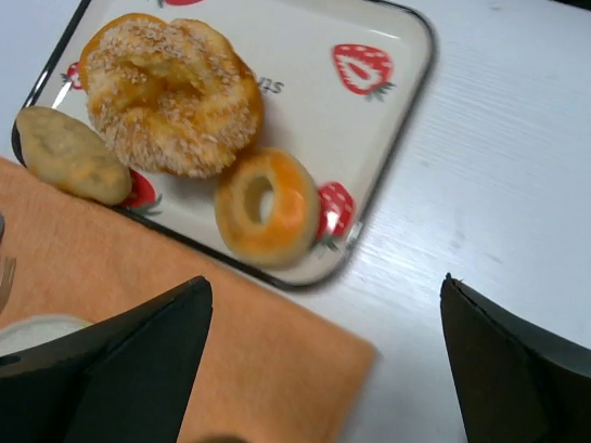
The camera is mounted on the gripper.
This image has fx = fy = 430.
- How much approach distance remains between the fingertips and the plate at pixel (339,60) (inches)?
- 11.3 in
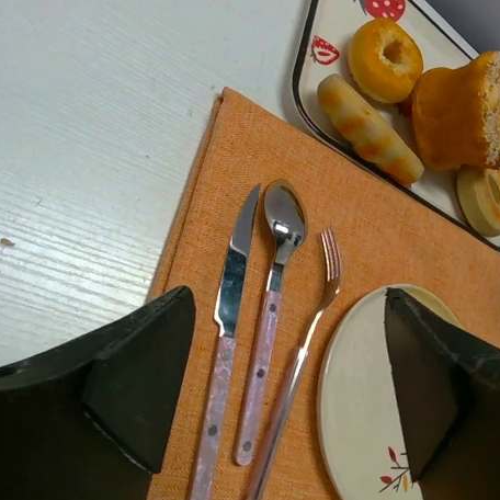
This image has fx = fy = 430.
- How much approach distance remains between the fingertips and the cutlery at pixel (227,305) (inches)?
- 2.9 in
